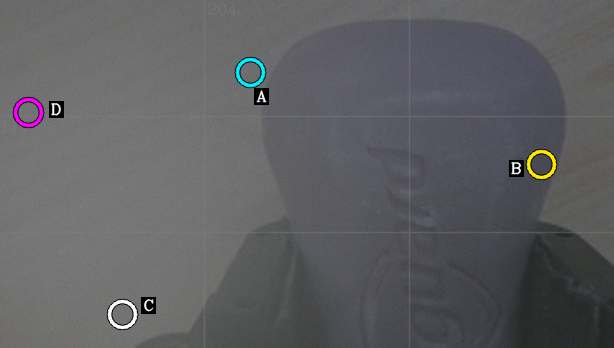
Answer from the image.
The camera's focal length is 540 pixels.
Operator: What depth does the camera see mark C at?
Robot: The range from the camera to mark C is 148 mm.
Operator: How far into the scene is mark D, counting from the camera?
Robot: Measured from the camera, mark D is 153 mm away.
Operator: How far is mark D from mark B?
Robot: The estimated distance from mark B to mark D is 134 mm.
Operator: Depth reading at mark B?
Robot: As far as I can tell, mark B is 75 mm from the camera.
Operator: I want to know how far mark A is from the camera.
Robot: Seen from the camera, mark A lies at a depth of 154 mm.
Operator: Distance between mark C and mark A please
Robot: Taking depth into account, mark C and mark A are 75 mm apart.
